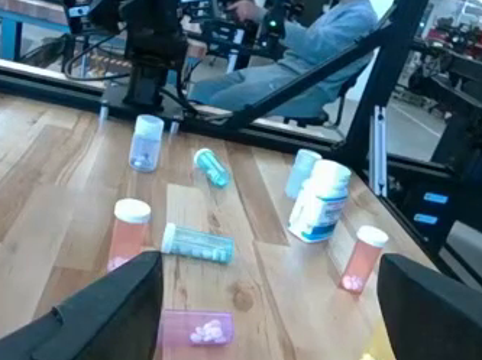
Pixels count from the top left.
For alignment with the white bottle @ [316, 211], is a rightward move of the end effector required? yep
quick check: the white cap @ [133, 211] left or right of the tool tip left
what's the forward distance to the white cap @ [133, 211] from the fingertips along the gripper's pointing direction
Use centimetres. 22.8 centimetres
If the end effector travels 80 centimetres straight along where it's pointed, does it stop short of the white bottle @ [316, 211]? nope
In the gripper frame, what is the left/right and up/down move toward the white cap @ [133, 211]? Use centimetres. left 8.8 centimetres; down 7.6 centimetres
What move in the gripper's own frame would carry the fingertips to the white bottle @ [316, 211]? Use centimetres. right 7.2 centimetres; down 13.2 centimetres; forward 36.9 centimetres
